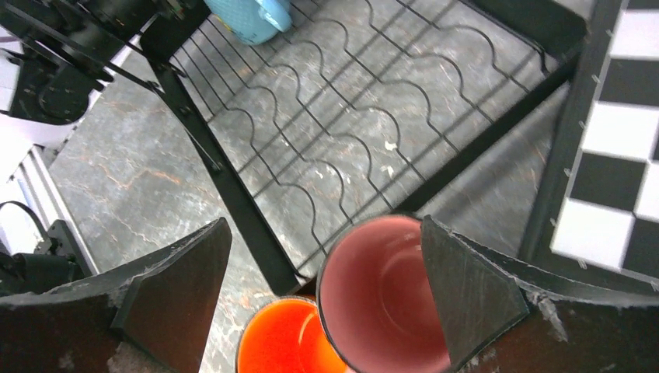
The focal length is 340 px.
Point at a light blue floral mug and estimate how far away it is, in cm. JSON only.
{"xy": [255, 19], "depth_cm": 36.8}
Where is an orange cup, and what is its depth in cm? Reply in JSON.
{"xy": [284, 346], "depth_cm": 26.2}
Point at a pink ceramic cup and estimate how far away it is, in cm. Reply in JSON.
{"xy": [376, 303], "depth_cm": 24.4}
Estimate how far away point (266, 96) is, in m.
0.402
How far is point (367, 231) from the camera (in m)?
0.197
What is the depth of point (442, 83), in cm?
31.8
